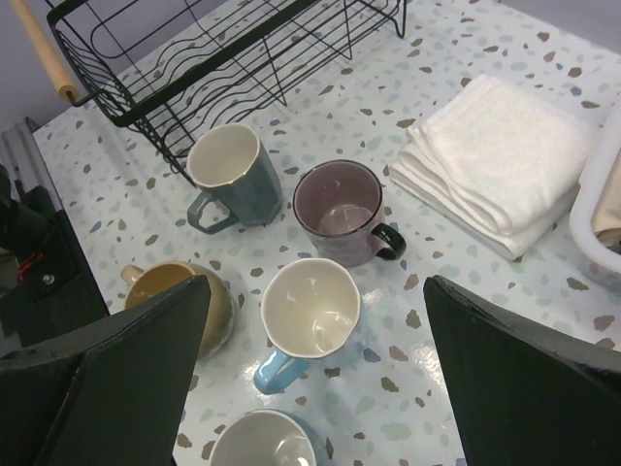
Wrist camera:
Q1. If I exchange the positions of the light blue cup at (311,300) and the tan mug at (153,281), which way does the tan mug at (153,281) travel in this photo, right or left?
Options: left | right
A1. right

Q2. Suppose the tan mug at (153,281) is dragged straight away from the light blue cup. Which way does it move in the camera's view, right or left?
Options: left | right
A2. left

